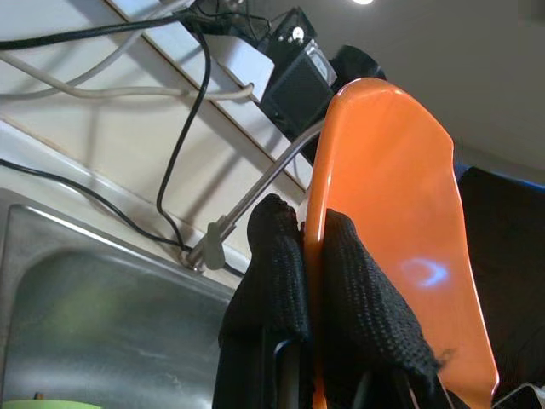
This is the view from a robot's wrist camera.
Please compare pixel (x=110, y=96) and pixel (x=169, y=331) and say which is nearer to the camera. pixel (x=110, y=96)
Which is further off, pixel (x=272, y=260) or pixel (x=160, y=149)? pixel (x=160, y=149)
Say the depth of pixel (x=241, y=264). A rough figure will do. 60 cm
Please give distance of pixel (x=169, y=331) from pixel (x=195, y=94). A rough figure will do. 30 cm
